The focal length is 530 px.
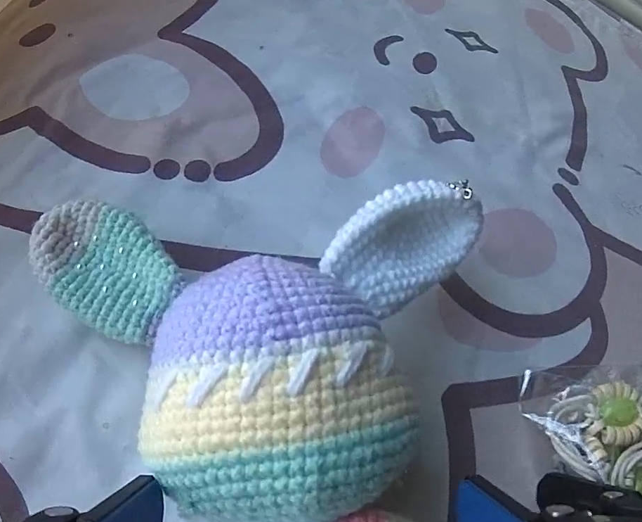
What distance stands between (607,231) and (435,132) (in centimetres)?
11.3

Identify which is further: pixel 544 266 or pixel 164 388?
pixel 544 266

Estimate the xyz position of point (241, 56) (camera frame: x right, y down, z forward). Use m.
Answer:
(-0.042, -0.115, 0.276)

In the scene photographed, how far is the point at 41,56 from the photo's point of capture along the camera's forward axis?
26.1 cm

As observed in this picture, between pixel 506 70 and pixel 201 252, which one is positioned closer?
pixel 201 252

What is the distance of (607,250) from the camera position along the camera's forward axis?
0.864 feet

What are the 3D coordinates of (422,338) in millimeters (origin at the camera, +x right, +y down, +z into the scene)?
(42, 32, 214)

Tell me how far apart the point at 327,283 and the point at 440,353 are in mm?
83

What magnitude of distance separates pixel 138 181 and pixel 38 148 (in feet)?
0.196

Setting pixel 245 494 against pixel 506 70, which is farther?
pixel 506 70

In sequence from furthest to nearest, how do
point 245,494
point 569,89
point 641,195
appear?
point 569,89
point 641,195
point 245,494

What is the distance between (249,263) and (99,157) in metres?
0.125

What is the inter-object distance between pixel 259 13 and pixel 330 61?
0.060 m

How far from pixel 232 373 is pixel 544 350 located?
6.18 inches

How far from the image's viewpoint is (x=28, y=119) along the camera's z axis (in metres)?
0.238

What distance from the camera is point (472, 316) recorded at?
22.3 cm

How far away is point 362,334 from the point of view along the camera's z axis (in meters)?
0.140

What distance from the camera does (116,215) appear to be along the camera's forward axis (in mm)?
184

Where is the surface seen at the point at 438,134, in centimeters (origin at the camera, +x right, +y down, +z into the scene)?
(6.2, -6.9, 27.2)

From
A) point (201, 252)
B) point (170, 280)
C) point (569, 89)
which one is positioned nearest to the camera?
point (170, 280)

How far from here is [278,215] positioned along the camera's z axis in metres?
0.229

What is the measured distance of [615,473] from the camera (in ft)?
0.551

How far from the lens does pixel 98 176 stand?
0.737ft
